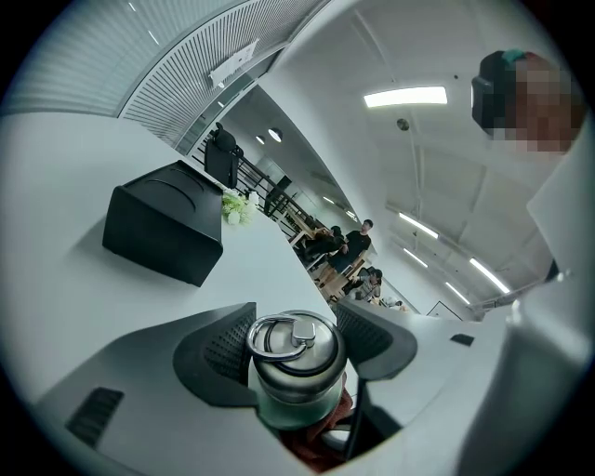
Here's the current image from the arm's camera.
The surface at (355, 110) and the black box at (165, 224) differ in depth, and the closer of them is the black box at (165, 224).
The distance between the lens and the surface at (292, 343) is six centimetres.
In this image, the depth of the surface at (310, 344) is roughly six centimetres.
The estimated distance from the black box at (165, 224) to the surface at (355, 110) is four hundred four centimetres.
